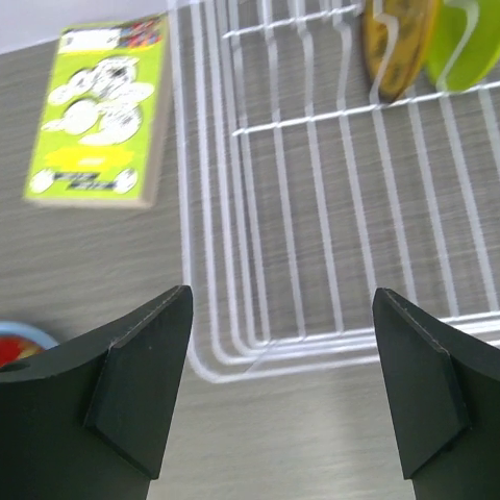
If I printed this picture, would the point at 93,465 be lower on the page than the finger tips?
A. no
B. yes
B
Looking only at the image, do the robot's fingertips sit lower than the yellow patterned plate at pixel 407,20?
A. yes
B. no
A
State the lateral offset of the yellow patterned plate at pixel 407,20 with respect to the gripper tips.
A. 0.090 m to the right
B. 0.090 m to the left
A
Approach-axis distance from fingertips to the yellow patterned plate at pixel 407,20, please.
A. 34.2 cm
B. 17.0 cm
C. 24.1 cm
C
